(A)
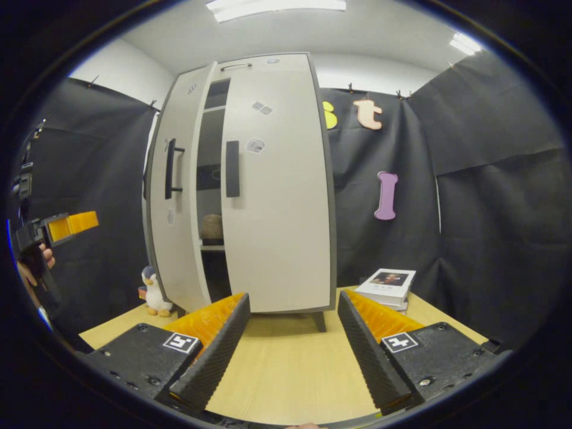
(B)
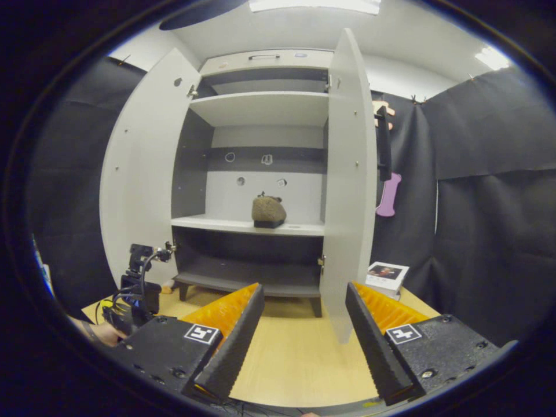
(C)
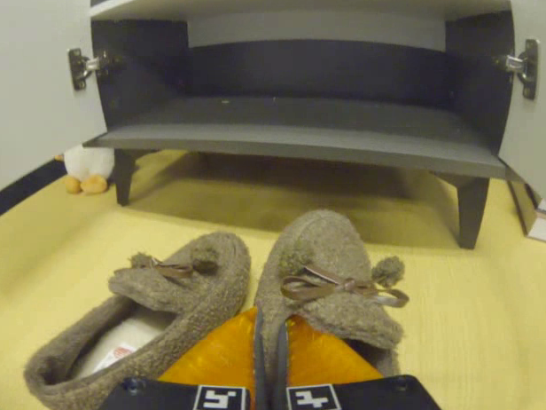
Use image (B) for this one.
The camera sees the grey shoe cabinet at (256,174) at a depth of 76.9 cm.
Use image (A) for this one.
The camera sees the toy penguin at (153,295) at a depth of 50.8 cm.
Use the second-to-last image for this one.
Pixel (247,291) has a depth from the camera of 13.2 cm.
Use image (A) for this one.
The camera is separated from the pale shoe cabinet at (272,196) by 42.7 cm.
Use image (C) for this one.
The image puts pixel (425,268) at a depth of 25.2 cm.
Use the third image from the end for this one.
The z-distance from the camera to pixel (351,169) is 95.7 cm.
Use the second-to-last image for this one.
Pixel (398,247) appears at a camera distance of 90.8 cm.
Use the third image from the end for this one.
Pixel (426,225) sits 88.4 cm from the camera.
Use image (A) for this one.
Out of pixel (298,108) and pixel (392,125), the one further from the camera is pixel (392,125).
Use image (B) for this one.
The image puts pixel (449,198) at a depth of 72.1 cm.
